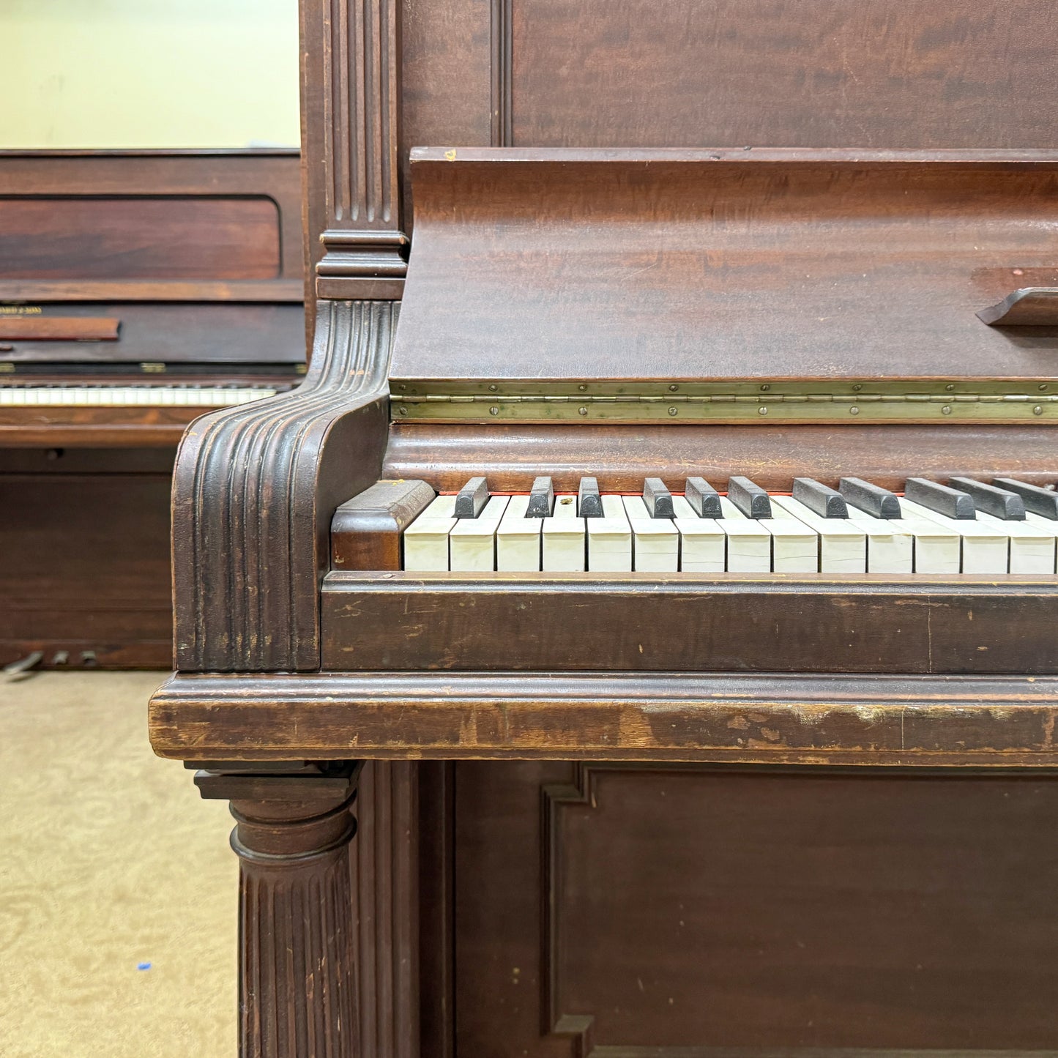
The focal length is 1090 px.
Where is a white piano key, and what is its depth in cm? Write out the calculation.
Position in the image: (972, 539)
Edge pixels: (901, 499), (1008, 562)
Span in pixels = sqrt((1008 - 901)^2 + (562 - 499)^2) = 124 px
Actual span ≈ 6.3 cm
Depth = focal length * actual span / span in pixels = 1090 * 6.3 / 124 = 55.4 cm
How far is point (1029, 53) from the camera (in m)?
0.851
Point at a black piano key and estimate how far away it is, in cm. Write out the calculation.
Position in the image: (939, 498)
Edge pixels: (903, 485), (976, 512)
Span in pixels = sqrt((976 - 903)^2 + (512 - 485)^2) = 78 px
Actual span ≈ 4.4 cm
Depth = focal length * actual span / span in pixels = 1090 * 4.4 / 78 = 61.5 cm
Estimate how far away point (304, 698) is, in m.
0.540
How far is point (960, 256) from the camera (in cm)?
78.4
